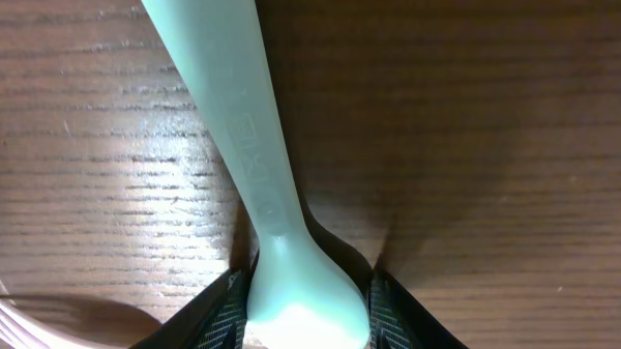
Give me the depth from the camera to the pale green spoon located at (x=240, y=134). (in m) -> Maybe 0.070 meters.
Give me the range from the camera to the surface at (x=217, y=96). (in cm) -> Approximately 6.6 centimeters.
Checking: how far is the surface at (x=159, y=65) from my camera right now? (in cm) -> Close to 6.5 centimeters.
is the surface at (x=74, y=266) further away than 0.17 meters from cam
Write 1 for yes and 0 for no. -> 0
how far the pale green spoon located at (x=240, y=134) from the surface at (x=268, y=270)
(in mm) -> That's roughly 38 millimeters.
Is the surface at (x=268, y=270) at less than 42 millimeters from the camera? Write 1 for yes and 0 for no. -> 0
